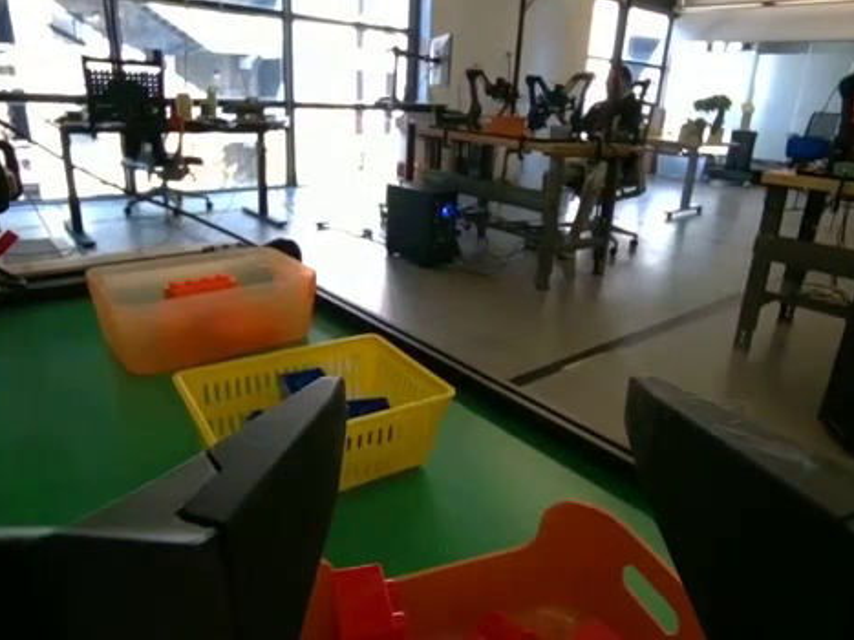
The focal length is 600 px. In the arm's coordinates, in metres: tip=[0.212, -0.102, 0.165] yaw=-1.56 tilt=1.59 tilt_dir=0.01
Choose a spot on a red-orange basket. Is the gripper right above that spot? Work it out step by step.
Red-orange basket: pixel (560, 575)
Where the gripper would land: below the picture
Offset right in the picture ≈ 0.058 m
Offset up in the picture ≈ 0.127 m
Picture right, in the arm's axes = (cos(yaw), sin(yaw)) = (cos(-1.56), sin(-1.56)) = (0.011, -1.000)
Picture up, in the arm's axes = (-sin(yaw), cos(yaw)) = (1.000, 0.011)
Move = offset right × picture right + offset up × picture up = 0.058 × (0.011, -1.000) + 0.127 × (1.000, 0.011) = (0.128, -0.057) m
Target = tip + move = (0.212, -0.102) + (0.128, -0.057) = (0.340, -0.159) m
Length of the move = √(0.128² + (-0.057)²) = 0.140 m
Lined up (within 0.02 m)? 0.140 ≥ 0.02, so no
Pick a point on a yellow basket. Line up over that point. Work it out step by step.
Yellow basket: pixel (225, 390)
Where the gripper would land: below the picture
Offset right in the picture ≈ -0.147 m
Offset up in the picture ≈ 0.270 m
Picture right, in the arm's axes = (cos(yaw), sin(yaw)) = (cos(-1.56), sin(-1.56)) = (0.011, -1.000)
Picture up, in the arm's axes = (-sin(yaw), cos(yaw)) = (1.000, 0.011)
Move = offset right × picture right + offset up × picture up = -0.147 × (0.011, -1.000) + 0.270 × (1.000, 0.011) = (0.268, 0.150) m
Target = tip + move = (0.212, -0.102) + (0.268, 0.150) = (0.480, 0.048) m
Length of the move = √(0.268² + 0.150²) = 0.307 m
Already lined up (within 0.02 m)? 0.307 ≥ 0.02, so no
